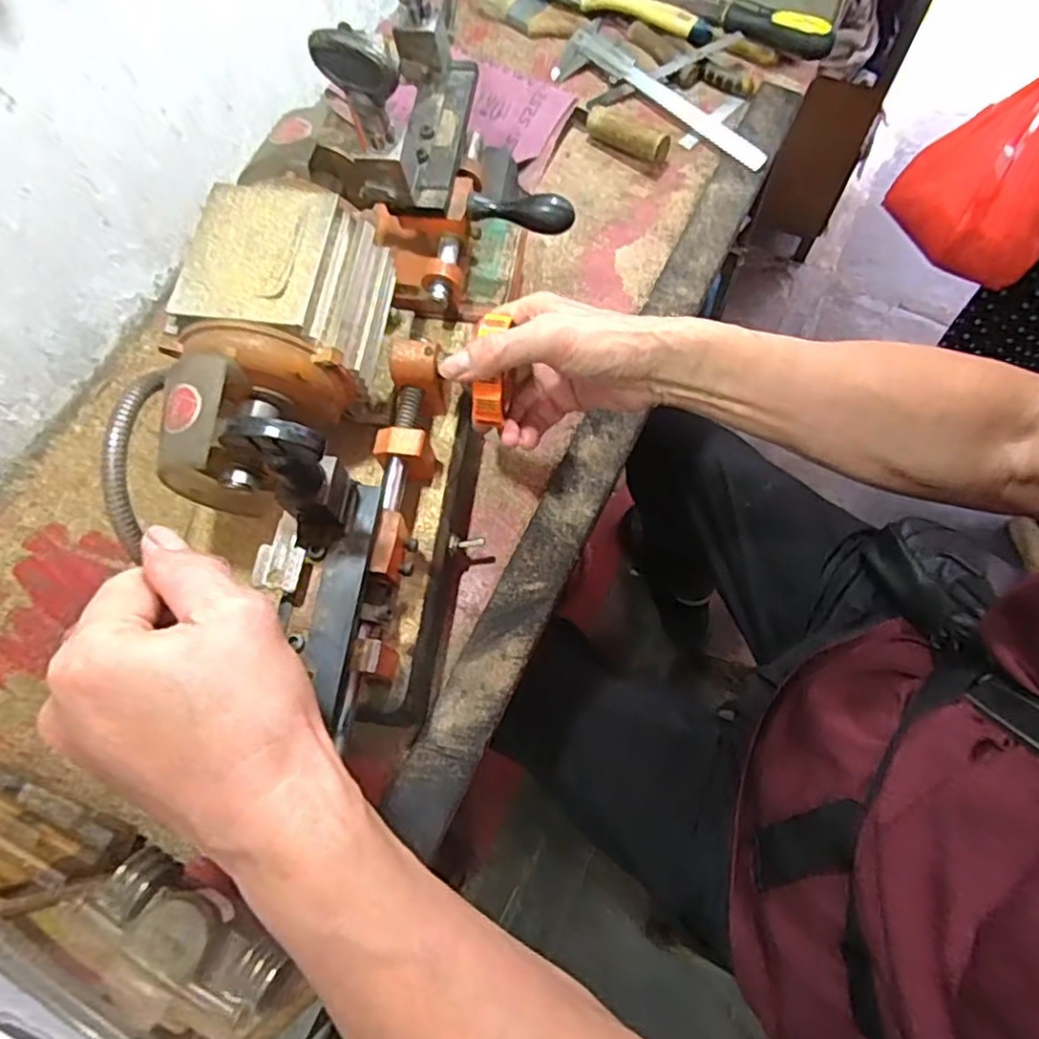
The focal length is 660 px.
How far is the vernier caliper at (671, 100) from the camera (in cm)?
61.7
